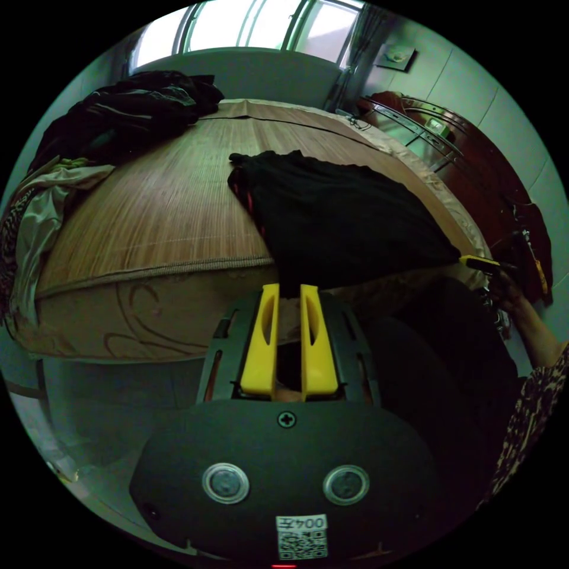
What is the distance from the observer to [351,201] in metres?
0.247

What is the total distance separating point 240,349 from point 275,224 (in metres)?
0.148

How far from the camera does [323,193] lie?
0.237 metres

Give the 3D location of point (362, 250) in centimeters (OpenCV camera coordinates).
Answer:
(10.2, -5.2, 20.4)

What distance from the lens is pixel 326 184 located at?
25.8cm

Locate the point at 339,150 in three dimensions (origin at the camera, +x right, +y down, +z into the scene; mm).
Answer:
(178, -458, 420)

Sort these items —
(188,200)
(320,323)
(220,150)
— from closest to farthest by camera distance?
(320,323)
(188,200)
(220,150)

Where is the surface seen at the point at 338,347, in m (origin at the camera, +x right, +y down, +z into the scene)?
(0.026, 0.028, 0.076)

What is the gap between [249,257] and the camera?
172 mm

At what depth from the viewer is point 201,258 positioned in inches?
6.28

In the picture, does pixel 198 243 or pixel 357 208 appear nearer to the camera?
pixel 198 243

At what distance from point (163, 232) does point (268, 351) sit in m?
0.191

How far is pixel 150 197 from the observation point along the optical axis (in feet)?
0.599

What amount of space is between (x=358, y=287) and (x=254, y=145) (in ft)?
1.299

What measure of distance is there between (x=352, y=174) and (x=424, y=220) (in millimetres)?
206

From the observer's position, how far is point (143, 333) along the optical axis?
0.162m

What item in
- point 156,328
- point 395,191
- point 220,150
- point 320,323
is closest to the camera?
point 320,323

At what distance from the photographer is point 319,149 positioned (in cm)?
37.7

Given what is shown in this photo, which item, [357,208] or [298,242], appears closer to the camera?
[298,242]

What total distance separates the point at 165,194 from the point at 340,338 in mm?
292

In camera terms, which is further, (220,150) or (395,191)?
(395,191)

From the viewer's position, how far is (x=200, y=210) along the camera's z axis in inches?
7.42

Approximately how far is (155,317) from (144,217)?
0.447 ft
